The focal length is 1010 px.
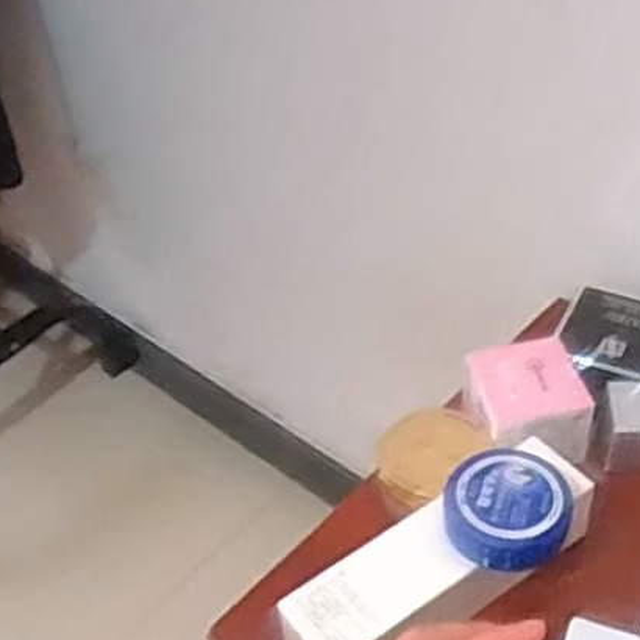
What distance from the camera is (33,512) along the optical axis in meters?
1.29

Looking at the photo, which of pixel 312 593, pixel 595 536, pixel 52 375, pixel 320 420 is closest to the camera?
pixel 312 593

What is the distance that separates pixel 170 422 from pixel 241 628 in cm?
76.8

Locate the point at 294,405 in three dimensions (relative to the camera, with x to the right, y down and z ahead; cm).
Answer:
(-2.9, 9.7, 113.7)

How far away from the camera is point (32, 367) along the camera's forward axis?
4.474 feet

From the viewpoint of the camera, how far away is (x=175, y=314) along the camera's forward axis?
121.8cm

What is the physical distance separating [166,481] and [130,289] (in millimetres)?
255

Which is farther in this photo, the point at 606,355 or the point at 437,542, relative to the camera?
the point at 606,355

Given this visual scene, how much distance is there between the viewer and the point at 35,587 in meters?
1.29

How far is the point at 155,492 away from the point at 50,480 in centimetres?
13.5

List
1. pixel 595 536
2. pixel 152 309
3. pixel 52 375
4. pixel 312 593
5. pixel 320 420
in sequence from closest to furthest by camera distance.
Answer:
1. pixel 312 593
2. pixel 595 536
3. pixel 320 420
4. pixel 152 309
5. pixel 52 375

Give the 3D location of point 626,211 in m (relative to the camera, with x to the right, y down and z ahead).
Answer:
(0.208, -0.072, 0.697)

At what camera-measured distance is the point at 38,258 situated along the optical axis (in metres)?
1.36

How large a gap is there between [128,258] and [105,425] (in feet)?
0.78

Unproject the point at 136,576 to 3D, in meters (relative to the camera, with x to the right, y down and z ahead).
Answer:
(-0.236, 0.331, 1.278)

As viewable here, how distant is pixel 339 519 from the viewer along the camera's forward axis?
0.62m

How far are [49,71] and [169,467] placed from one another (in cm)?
51.3

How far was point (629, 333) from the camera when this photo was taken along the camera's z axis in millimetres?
659

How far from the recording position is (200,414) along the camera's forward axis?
1.31m

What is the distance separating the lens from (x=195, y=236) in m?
1.12

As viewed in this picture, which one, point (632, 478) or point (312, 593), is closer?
point (312, 593)

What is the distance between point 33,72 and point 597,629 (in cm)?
87.5

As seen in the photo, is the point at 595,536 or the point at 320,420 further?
the point at 320,420
